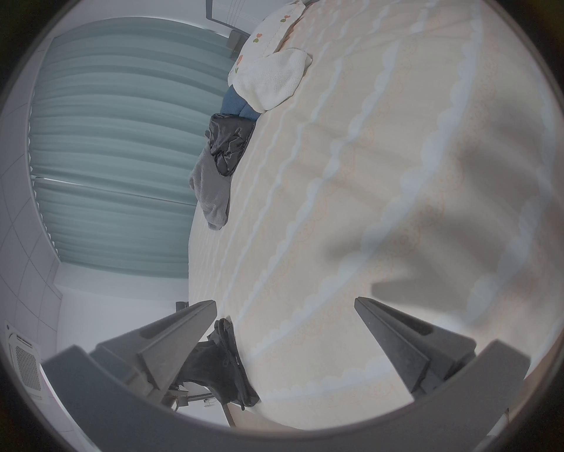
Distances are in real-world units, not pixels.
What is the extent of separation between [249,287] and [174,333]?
0.205 metres

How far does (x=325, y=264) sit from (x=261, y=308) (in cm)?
13.4

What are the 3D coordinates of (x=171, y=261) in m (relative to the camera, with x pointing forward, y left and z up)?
(2.069, 1.760, -0.552)

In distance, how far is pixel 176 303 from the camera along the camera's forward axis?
207.6 centimetres

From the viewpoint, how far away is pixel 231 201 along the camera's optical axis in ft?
1.257

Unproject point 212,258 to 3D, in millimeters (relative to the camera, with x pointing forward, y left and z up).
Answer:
(482, 233, -108)

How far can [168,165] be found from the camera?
124.4cm

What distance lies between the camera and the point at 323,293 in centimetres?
13.0

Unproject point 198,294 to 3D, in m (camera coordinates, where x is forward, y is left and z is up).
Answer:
(0.684, 0.425, -0.349)

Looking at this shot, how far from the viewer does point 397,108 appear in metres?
0.083

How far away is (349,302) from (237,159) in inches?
16.17

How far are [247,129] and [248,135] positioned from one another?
0.058 ft

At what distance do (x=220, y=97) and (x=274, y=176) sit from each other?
1.446 meters

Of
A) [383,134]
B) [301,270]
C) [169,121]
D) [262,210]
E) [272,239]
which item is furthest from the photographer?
[169,121]

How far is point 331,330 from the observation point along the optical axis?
0.375ft

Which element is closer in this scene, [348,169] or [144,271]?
[348,169]

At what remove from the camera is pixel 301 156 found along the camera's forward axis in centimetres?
17.7

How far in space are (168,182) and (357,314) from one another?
6.087 feet

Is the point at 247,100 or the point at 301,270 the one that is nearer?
the point at 301,270

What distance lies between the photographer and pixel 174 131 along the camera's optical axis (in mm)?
1073

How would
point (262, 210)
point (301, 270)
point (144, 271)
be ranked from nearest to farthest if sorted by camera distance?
point (301, 270)
point (262, 210)
point (144, 271)

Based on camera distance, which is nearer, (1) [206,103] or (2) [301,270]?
(2) [301,270]

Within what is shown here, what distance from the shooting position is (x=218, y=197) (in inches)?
15.16
